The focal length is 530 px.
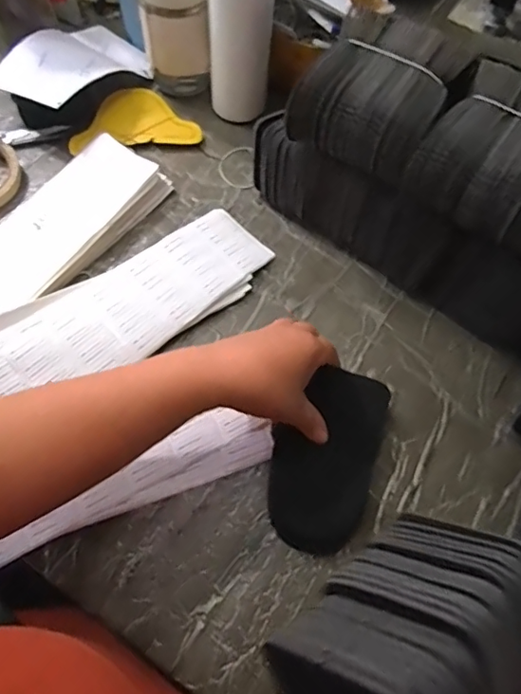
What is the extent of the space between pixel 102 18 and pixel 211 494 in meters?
0.638

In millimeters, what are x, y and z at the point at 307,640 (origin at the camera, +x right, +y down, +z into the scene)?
(23, 144, 278)

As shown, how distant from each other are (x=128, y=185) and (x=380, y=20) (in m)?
0.282

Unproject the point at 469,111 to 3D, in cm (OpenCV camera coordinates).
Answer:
(16.4, -18.6, 40.3)

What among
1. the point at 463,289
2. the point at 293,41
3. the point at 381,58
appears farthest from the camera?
the point at 293,41

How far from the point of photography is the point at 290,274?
1.759 feet

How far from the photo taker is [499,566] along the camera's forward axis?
0.946 feet

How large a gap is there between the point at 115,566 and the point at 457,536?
253 millimetres

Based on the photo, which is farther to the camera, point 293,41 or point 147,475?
point 293,41

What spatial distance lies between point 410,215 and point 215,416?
24.4cm

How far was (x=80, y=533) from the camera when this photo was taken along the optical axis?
42.9 centimetres

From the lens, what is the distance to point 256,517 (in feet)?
1.452

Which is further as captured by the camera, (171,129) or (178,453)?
(171,129)

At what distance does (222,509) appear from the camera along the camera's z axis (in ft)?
1.455

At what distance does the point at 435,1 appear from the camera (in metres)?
0.707

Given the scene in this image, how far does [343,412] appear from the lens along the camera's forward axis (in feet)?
1.461

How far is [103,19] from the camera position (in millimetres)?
677

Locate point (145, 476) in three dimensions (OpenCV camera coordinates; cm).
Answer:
(-9.5, 10.5, 44.6)

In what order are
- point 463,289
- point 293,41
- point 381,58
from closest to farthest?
point 381,58 < point 463,289 < point 293,41

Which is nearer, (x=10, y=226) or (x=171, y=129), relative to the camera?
(x=10, y=226)

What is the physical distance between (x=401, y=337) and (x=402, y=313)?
2.6 cm

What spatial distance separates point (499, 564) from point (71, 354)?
354 millimetres

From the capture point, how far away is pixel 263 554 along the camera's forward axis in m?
0.433
